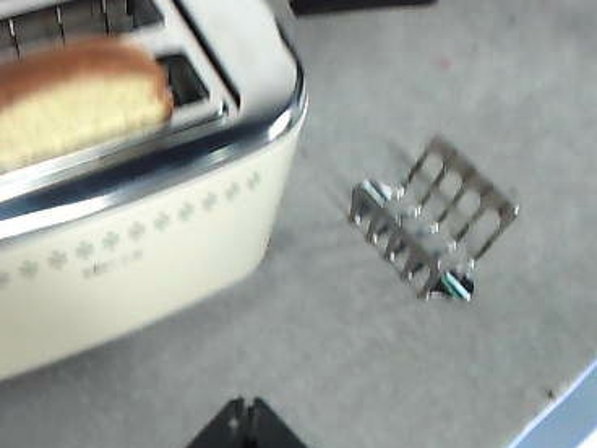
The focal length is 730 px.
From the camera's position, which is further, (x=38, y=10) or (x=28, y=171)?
(x=38, y=10)

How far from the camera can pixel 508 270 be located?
552 millimetres

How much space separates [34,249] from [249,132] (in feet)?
0.365

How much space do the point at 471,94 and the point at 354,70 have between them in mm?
99

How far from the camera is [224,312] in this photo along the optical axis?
0.494 metres

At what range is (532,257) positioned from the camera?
0.561 m

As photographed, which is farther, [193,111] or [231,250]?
[231,250]

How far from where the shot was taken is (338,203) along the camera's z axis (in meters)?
0.556

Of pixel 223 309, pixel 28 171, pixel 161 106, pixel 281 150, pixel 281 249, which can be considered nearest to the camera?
pixel 28 171

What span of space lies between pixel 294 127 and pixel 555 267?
0.933ft

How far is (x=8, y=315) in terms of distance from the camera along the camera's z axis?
1.175 ft

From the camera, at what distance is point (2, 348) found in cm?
38.9

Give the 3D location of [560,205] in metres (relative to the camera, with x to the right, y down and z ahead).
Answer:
(0.202, -0.014, 0.590)

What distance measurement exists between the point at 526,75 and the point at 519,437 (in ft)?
1.038

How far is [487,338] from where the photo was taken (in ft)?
1.706

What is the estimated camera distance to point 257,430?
4.48 inches

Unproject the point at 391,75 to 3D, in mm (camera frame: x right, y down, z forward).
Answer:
(77, -123, 629)

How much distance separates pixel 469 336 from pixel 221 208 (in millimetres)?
226

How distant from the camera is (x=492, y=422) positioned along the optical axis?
0.489 meters

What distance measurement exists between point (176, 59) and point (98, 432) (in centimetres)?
23.0

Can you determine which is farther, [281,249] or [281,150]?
[281,249]

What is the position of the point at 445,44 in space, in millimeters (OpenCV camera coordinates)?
(125, -153, 657)

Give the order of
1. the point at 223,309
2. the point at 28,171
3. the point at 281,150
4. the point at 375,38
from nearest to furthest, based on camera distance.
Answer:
the point at 28,171 → the point at 281,150 → the point at 223,309 → the point at 375,38
